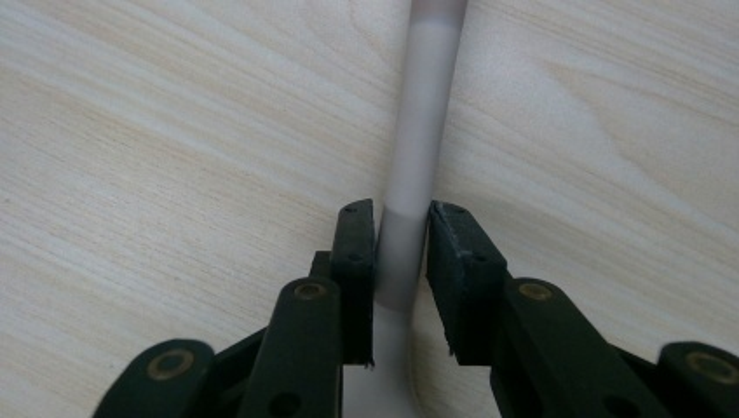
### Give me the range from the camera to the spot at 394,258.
3.6 in.

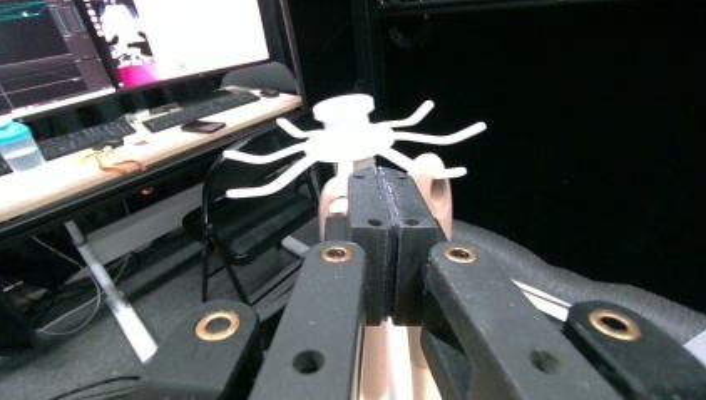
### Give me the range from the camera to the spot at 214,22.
58.3 in.

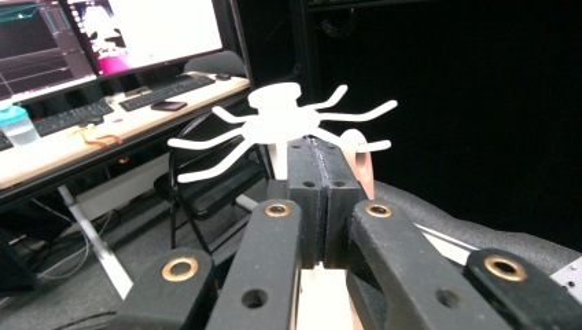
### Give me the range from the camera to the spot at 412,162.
56.2 in.

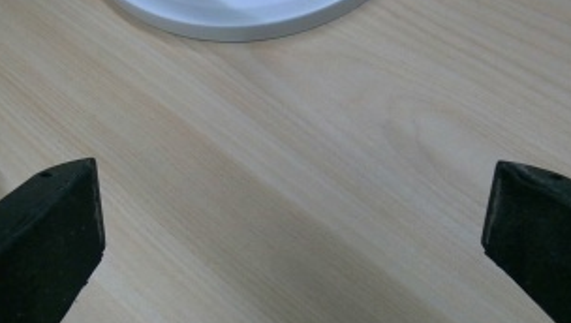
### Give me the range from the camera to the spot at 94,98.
8.0 in.

